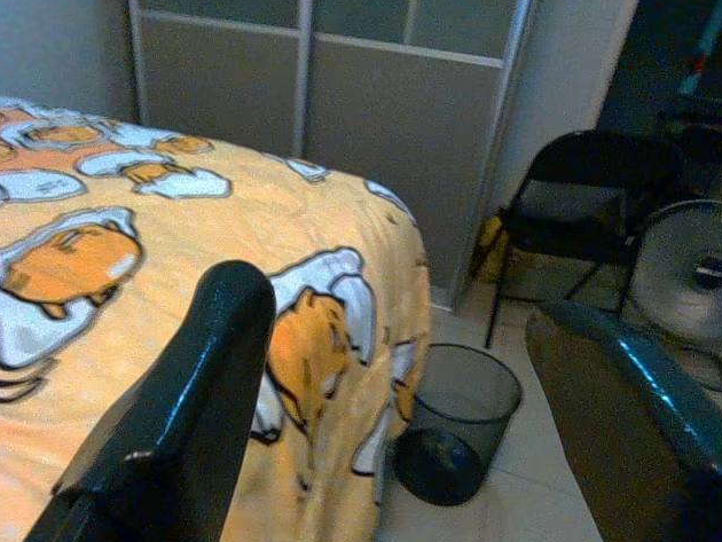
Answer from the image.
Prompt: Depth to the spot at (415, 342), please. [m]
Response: 0.681m

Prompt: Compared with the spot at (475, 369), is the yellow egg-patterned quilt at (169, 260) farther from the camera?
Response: no

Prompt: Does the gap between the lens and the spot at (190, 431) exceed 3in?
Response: no

